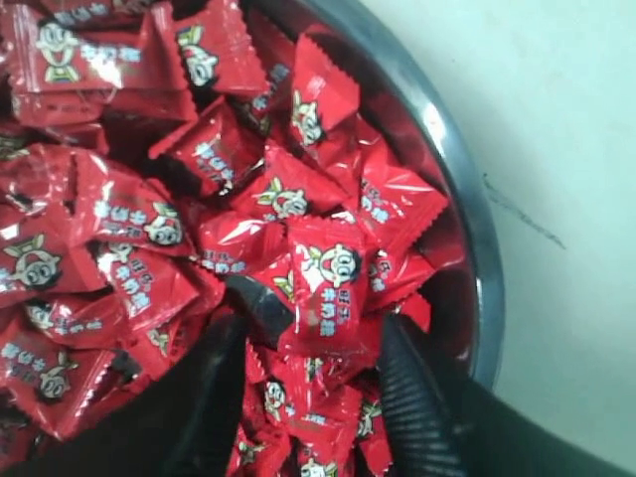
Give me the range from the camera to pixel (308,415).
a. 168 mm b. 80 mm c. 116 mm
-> a
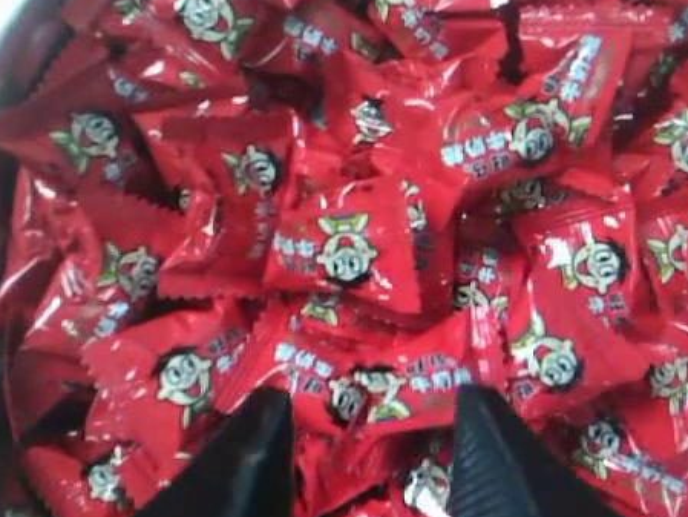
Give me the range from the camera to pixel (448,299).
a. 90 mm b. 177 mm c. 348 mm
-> b
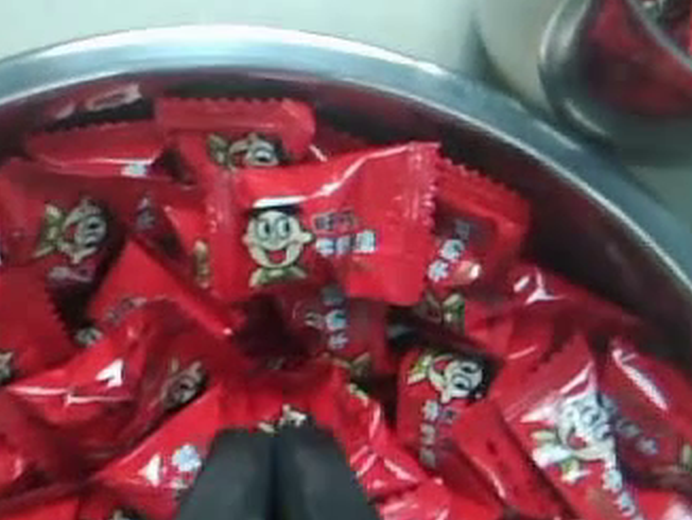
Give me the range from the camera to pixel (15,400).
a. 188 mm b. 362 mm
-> a
